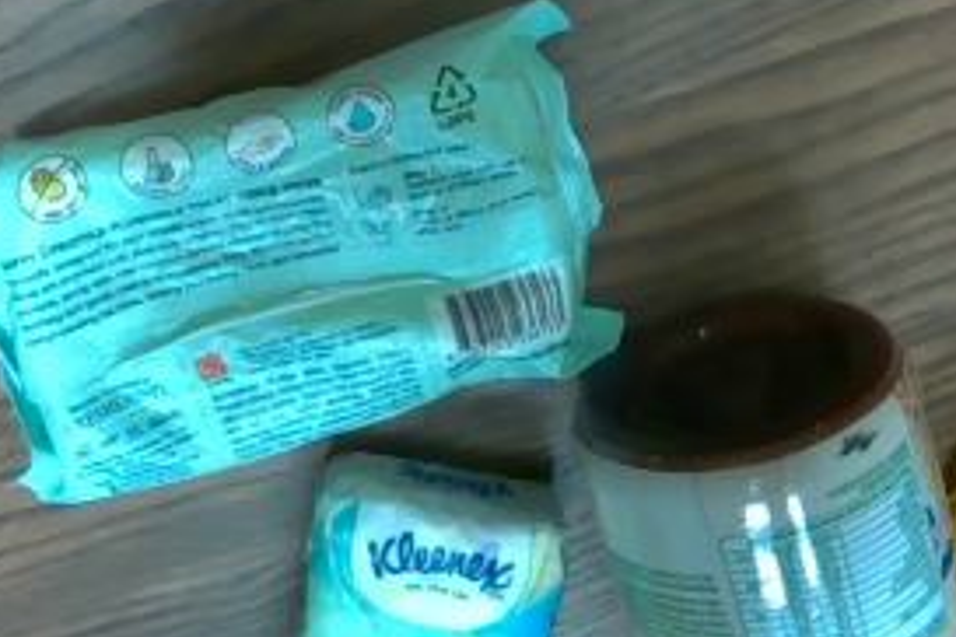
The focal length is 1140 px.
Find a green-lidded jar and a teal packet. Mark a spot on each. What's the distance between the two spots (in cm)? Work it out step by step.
Green-lidded jar: pixel (747, 428), depth ≈ 20.1 cm
Teal packet: pixel (274, 260), depth ≈ 21.6 cm
Offset across the image ≈ 9.1 cm
Depth offset = 21.6 - 20.1 = 1.5 cm
Distance = √(offset across the image² + depth offset²) = √(9.1² + 1.5²) = 9.2 cm
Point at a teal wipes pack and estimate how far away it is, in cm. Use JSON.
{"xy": [435, 558], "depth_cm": 23.1}
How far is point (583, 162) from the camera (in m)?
0.234
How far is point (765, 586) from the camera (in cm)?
19.7
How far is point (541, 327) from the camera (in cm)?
22.8
